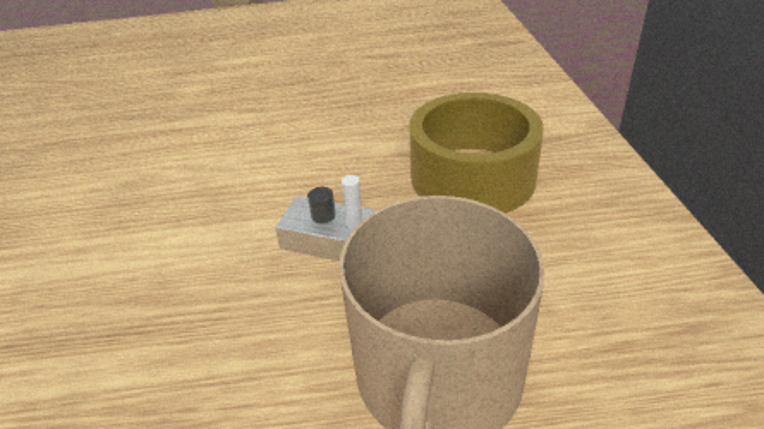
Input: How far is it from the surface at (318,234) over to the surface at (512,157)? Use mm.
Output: 137
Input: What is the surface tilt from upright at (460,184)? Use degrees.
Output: 0
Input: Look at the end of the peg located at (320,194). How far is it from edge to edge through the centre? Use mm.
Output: 17
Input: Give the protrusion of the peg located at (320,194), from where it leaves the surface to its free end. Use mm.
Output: 18
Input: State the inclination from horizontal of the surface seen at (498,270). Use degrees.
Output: 89
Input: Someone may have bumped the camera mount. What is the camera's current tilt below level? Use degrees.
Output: 41
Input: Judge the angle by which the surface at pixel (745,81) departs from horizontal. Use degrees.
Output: 90
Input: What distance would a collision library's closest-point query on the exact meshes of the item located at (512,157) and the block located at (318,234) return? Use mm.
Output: 42
